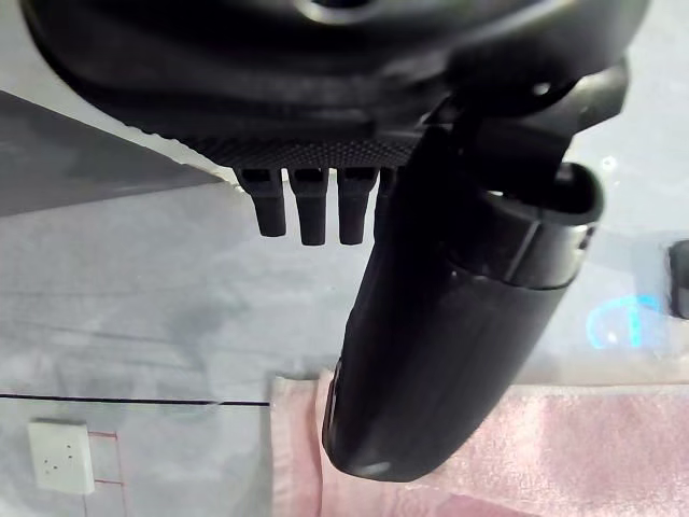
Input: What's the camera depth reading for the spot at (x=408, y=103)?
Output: Approx. 0.049 meters.
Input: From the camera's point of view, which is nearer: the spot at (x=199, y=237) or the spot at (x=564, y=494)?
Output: The spot at (x=564, y=494).
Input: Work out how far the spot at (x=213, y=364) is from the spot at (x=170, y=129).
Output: Approx. 0.362 meters.
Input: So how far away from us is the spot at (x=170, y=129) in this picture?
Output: Approx. 0.057 meters.
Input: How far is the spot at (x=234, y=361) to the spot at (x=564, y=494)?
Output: Approx. 0.318 meters.
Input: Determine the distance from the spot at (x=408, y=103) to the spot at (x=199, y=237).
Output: Approx. 0.365 meters.
